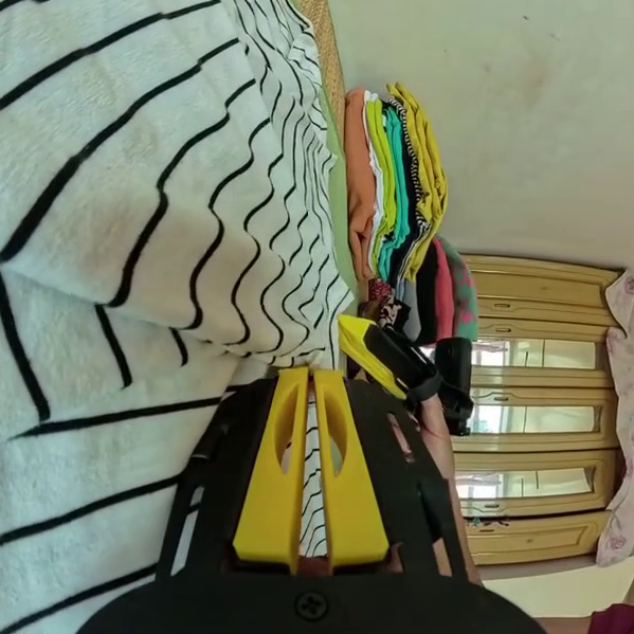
### what is distance between the surface at x=239, y=507 and the surface at x=386, y=490
Use m. Answer in JSON.
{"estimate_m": 0.038}

### How much greater is the camera distance to the surface at x=488, y=160 than to the surface at x=239, y=507 (m)? Answer in JSON.
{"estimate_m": 0.848}

### What depth would a depth sensor at the camera report for the surface at x=455, y=308 (m)? Answer in JSON.
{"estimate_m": 1.173}

### Depth to the surface at x=476, y=491, please. Use m. Answer in JSON.
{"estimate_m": 1.370}

### Given the surface at x=386, y=490 and the surface at x=542, y=340, return the one closer to the camera. Answer in JSON.
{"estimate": "surface at x=386, y=490"}

### How far off is the surface at x=497, y=507 from whoever took this picture (m)? Answer in JSON.
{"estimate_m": 1.282}

### The surface at x=542, y=340 is how far from the surface at x=497, y=507 (m)? Answer in JSON.
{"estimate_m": 1.014}

